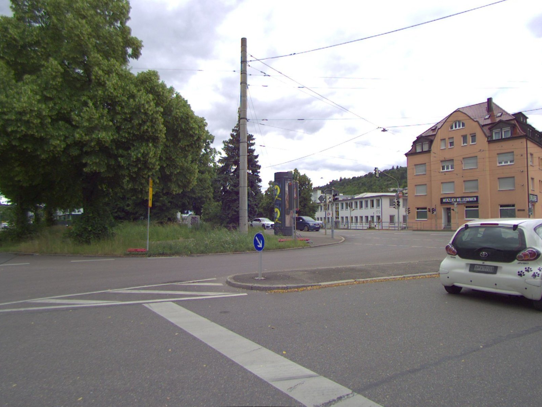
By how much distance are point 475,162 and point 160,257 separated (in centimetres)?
4824

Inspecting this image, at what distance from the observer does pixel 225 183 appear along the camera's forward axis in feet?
108

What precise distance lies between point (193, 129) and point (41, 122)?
7.15 meters

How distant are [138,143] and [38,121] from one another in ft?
13.3

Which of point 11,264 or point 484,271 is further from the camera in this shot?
point 11,264

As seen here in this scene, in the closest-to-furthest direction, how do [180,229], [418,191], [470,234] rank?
1. [470,234]
2. [180,229]
3. [418,191]

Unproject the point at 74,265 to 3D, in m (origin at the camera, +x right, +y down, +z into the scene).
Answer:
(-6.13, 1.84, 10.15)

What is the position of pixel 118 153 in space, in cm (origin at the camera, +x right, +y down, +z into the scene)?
(-755, -237, 1621)

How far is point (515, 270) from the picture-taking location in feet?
17.5

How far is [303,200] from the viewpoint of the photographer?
76943 mm

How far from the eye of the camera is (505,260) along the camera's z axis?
5455 millimetres

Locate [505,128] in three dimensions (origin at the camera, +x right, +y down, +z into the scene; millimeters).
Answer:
(31274, -9629, 45759)

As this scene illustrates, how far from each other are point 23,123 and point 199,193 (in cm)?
2463

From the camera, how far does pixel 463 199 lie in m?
48.4

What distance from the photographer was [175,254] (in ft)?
48.6

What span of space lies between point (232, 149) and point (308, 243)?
55.1ft

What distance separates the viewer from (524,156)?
45.0 meters

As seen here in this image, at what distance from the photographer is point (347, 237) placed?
22.6 metres

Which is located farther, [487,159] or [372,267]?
[487,159]

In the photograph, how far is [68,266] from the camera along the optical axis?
32.1 ft

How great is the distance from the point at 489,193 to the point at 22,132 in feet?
170

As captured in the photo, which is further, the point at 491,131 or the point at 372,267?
the point at 491,131

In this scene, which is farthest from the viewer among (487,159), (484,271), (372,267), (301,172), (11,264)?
(301,172)
